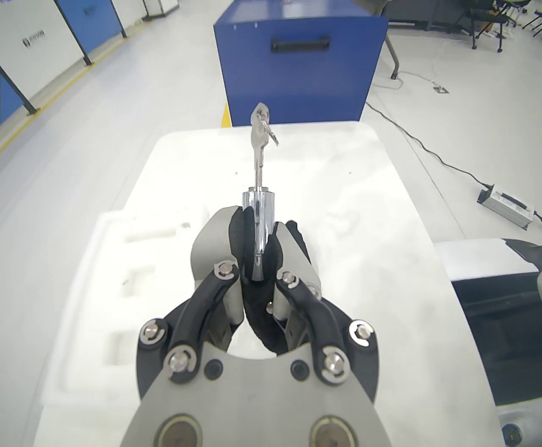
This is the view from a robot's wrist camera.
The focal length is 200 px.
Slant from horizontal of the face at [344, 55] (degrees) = 88 deg
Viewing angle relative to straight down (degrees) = 35 deg
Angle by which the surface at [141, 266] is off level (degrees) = 3 deg
